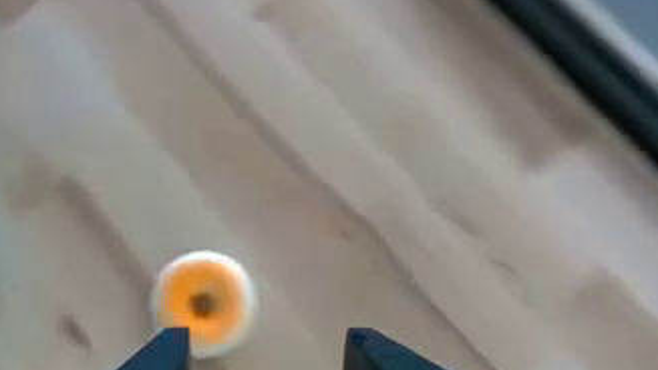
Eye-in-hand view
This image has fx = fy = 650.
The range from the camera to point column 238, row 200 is thirty-three centimetres.
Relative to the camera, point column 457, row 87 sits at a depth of thirty-six centimetres.
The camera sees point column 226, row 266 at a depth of thirty-one centimetres.
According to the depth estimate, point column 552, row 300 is thirty-three centimetres from the camera.
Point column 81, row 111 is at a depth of thirty-four centimetres.
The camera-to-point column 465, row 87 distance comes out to thirty-six centimetres.
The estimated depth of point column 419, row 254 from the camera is thirty-three centimetres.
